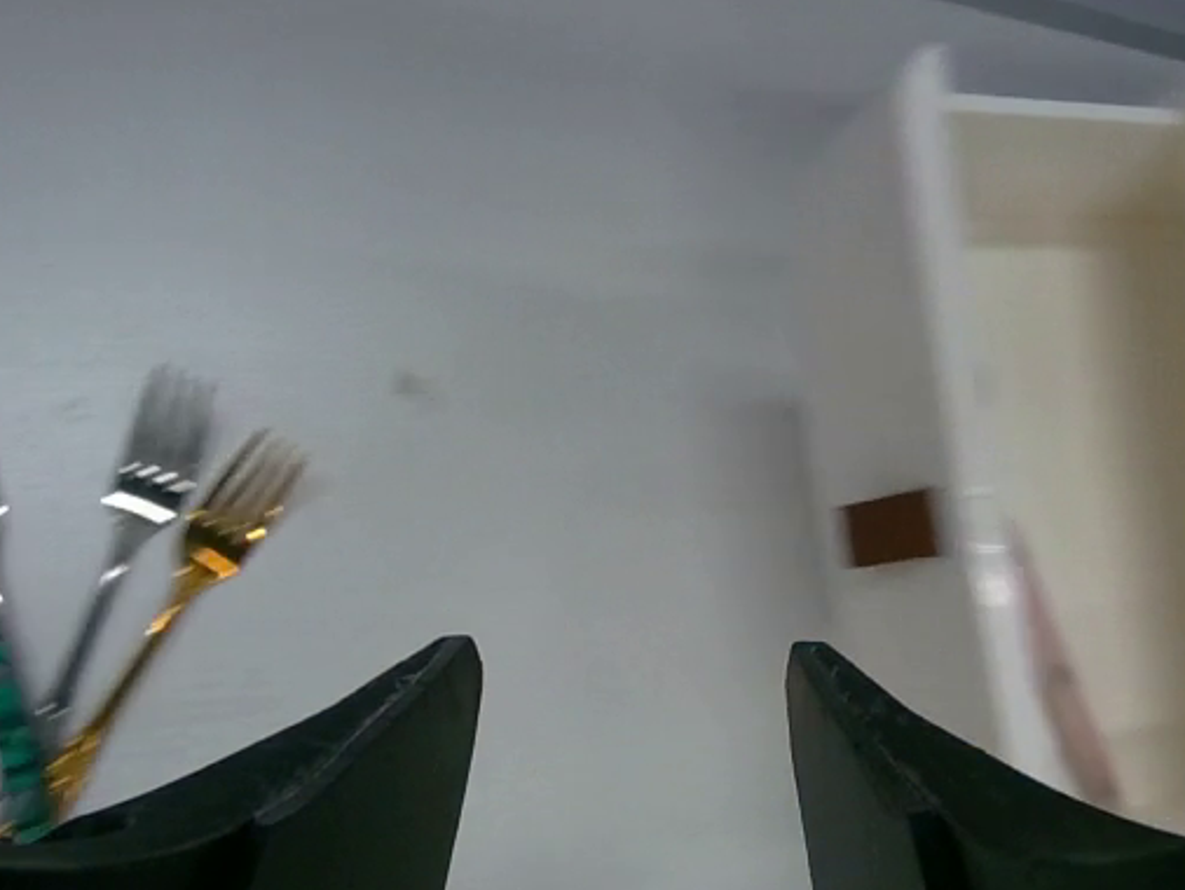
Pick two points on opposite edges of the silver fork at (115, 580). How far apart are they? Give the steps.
Actual size ~ 15.3 cm
Endpoints: (55, 743), (191, 378)
Apparent size = sqrt((191 - 55)**2 + (743 - 378)**2) = 390 px
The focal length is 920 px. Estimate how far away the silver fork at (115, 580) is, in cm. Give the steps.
Depth = focal length * actual size / apparent size = 920 * 15.3 / 390 = 36.1 cm
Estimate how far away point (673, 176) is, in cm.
47.6
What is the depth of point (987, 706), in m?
0.25
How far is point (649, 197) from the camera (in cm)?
46.9
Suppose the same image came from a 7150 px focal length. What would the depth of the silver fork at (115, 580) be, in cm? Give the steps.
Depth = focal length * actual size / apparent size = 7150 * 15.3 / 390 = 280.5 cm
